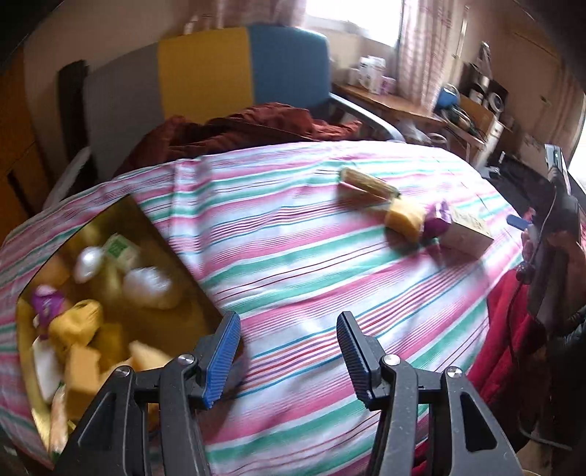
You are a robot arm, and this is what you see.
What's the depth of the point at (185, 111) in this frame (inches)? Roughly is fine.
About 28 inches from the camera.
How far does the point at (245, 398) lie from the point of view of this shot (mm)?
Estimated at 166 millimetres.
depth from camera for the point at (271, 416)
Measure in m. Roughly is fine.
Depth: 0.16 metres.
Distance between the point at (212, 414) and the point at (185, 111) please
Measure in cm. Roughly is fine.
Roughly 97 centimetres.
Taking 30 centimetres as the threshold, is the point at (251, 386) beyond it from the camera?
Nope
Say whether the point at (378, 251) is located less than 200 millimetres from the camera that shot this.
Nope
